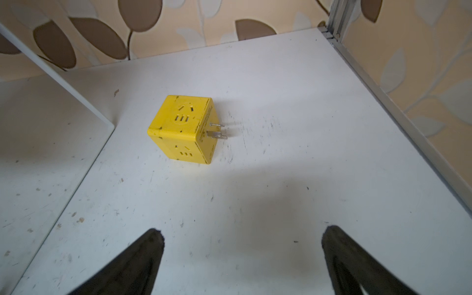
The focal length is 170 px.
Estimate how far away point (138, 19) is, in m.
0.349
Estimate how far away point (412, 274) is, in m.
0.145
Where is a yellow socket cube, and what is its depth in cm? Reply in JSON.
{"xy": [182, 129], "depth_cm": 17.7}
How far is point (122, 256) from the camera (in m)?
0.079
